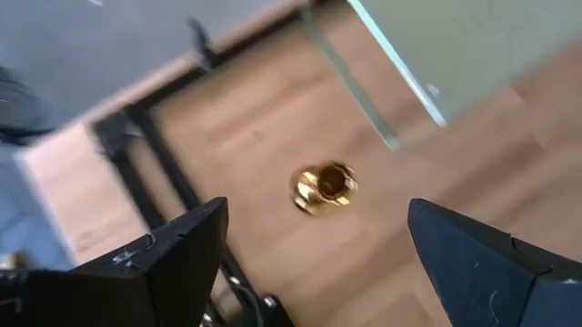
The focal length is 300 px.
pixel (529,48)/pixel (375,85) closer to camera: Pixel (529,48)
pixel (136,116) observed depth: 406 mm
depth of pixel (520,82): 435 mm
sensor-to-pixel (369,262) distance: 403 mm
pixel (397,100) observed depth: 429 mm
range to pixel (536,175): 418 mm
est. distance pixel (369,262) to pixel (536,175): 272 mm
